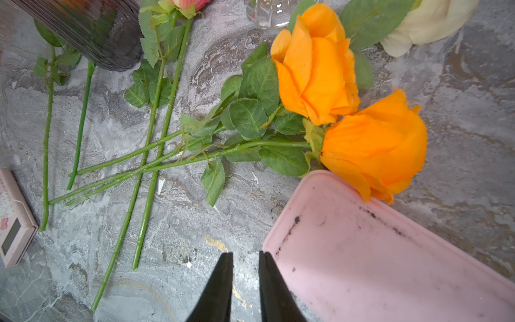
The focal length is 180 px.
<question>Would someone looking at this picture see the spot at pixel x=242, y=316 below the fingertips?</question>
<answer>Yes</answer>
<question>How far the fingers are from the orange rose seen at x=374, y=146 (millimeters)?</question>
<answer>Approx. 97 mm</answer>
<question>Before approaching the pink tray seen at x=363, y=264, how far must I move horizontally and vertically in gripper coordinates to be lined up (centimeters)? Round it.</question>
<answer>8 cm to the right, 3 cm down</answer>
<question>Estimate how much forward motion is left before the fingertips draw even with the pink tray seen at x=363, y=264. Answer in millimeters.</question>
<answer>Approx. 19 mm</answer>
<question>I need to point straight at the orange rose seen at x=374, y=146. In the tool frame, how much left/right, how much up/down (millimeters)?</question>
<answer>76 mm to the right, 45 mm up</answer>
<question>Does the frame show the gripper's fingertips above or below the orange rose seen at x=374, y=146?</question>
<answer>Below</answer>
